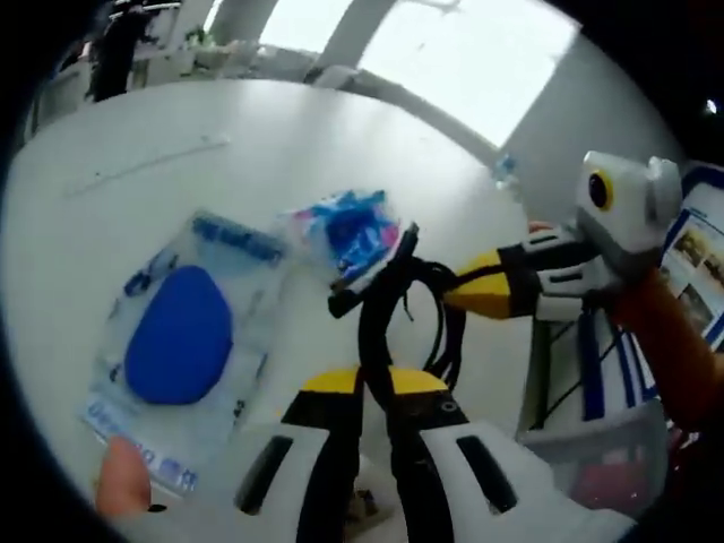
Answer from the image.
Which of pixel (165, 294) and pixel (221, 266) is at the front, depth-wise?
pixel (165, 294)
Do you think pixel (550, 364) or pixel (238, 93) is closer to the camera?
pixel (238, 93)
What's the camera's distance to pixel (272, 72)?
1594 mm
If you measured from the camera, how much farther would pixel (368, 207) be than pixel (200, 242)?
120 mm
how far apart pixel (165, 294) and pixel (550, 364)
2266 mm
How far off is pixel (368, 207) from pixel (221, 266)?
180 mm
